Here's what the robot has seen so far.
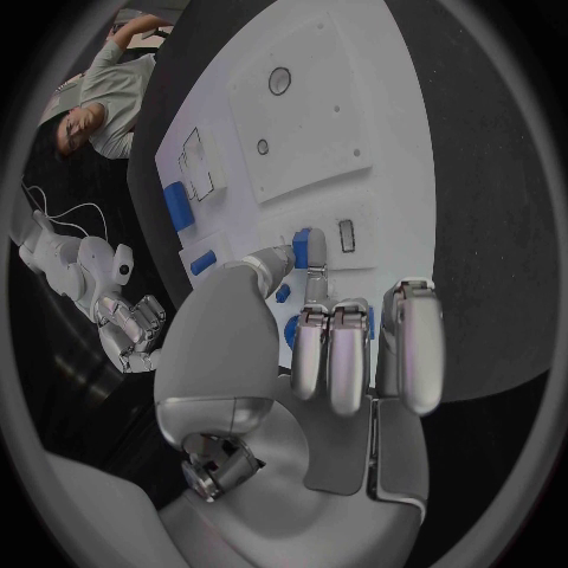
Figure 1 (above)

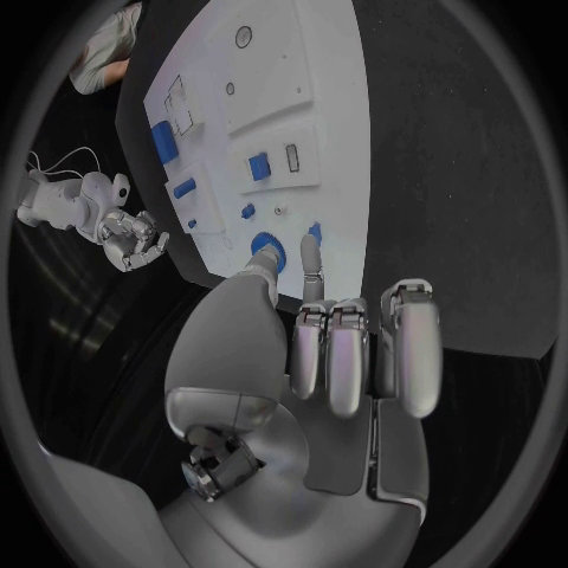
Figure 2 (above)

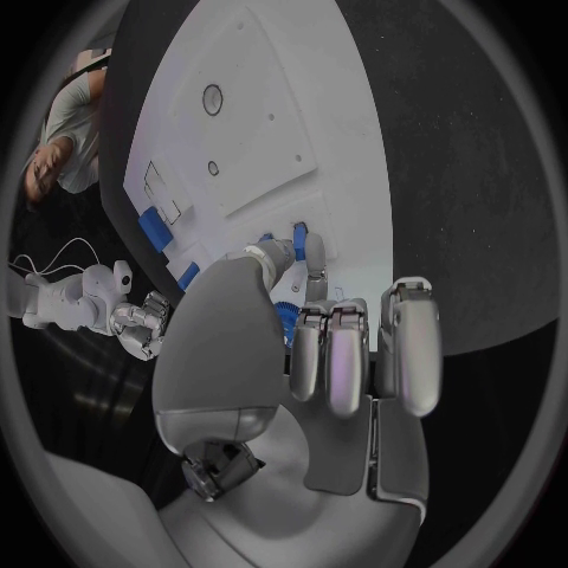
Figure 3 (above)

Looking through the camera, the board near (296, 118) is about 3.5 inches away.
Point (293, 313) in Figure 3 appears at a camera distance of 8.4 inches.
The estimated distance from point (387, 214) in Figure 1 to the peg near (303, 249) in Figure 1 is 3.0 inches.
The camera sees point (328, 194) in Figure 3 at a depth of 4.7 inches.
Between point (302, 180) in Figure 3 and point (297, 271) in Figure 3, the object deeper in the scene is point (297, 271) in Figure 3.
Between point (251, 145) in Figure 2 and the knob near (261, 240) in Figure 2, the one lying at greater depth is the knob near (261, 240) in Figure 2.
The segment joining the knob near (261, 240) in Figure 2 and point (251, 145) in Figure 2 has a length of 4.2 inches.
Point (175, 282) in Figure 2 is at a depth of 42.6 inches.
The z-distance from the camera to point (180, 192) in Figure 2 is 8.0 inches.
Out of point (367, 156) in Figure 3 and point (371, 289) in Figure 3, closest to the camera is point (367, 156) in Figure 3.
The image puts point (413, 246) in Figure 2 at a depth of 5.7 inches.
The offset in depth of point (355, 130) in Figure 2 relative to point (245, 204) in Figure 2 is -4.3 inches.
